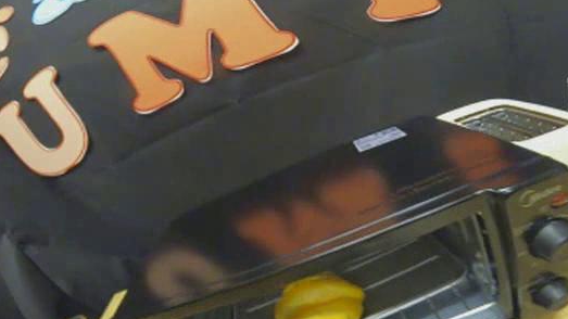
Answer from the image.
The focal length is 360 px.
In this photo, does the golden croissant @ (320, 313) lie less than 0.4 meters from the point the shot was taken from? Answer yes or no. Yes
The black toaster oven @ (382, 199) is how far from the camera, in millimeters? 244
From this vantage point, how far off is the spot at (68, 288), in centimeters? 91.3
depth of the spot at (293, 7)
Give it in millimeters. 674
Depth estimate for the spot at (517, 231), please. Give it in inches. 7.4
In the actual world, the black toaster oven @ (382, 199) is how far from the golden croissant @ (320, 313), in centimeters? 12.1
